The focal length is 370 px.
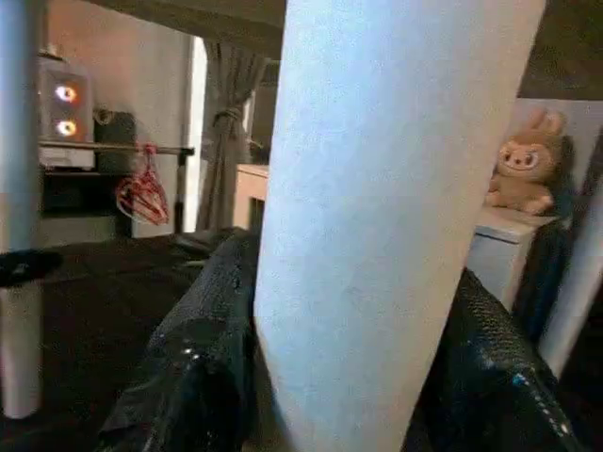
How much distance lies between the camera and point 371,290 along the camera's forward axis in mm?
65

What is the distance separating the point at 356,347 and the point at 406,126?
4.0 centimetres

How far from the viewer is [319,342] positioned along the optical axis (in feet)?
0.23

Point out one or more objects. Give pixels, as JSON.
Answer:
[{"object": "tan plush toy", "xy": [523, 173]}]

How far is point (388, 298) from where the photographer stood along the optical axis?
0.07 meters

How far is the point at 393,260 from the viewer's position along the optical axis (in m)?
0.06

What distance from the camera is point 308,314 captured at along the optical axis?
68 mm

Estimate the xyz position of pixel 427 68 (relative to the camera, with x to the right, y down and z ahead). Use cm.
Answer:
(1.9, -2.4, 5.5)

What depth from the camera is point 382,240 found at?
0.205 feet

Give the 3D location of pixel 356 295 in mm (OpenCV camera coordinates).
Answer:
(10, 12, 65)

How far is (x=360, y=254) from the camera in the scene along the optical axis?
0.06 metres

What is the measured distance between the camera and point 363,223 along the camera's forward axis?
0.06 metres
